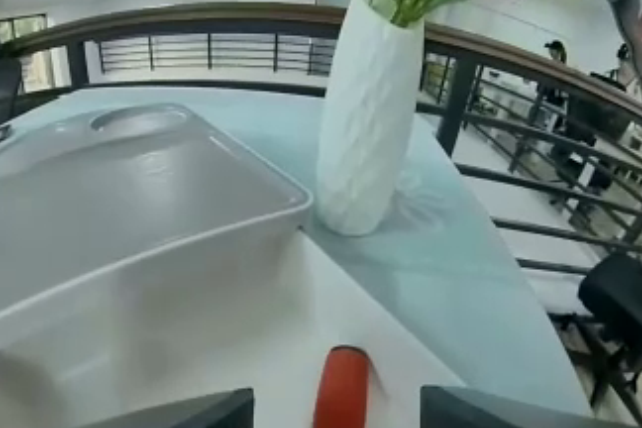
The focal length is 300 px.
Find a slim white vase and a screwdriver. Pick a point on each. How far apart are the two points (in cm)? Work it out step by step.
Slim white vase: pixel (375, 78), depth ≈ 18.6 cm
Screwdriver: pixel (339, 415), depth ≈ 12.2 cm
Difference across the image ≈ 19.3 cm
Depth difference = 18.6 - 12.2 = 6.4 cm
Total distance = √(difference across the image² + depth difference²) = √(19.3² + 6.4²) = 20.3 cm
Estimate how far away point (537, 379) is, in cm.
17.9
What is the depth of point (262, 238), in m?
0.143
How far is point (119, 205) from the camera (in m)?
0.136
